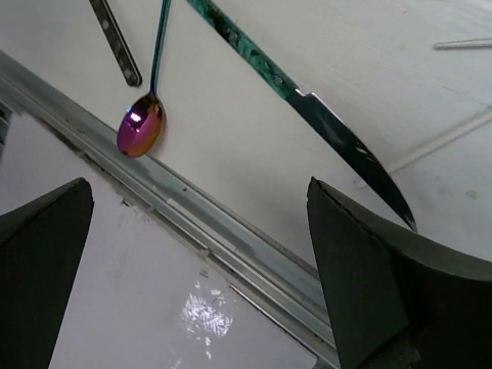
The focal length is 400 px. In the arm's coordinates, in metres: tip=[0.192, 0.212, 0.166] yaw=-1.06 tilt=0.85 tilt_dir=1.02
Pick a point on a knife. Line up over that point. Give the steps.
Knife: pixel (310, 106)
Spot straight below the gripper: (313, 135)
Offset right in the picture ≈ -0.002 m
Offset up in the picture ≈ 0.019 m
Picture right, in the arm's axes = (cos(yaw), sin(yaw)) = (cos(-1.06), sin(-1.06)) = (0.489, -0.872)
Picture up, in the arm's axes = (-sin(yaw), cos(yaw)) = (0.872, 0.489)
Move = offset right · picture right + offset up · picture up = -0.002 · (0.489, -0.872) + 0.019 · (0.872, 0.489) = (0.016, 0.011) m
New position = tip + move = (0.192, 0.212) + (0.016, 0.011) = (0.208, 0.223) m
Length of the move = √(0.016² + 0.011²) = 0.019 m
Already lined up (within 0.02 m)? 0.019 < 0.02, so yes
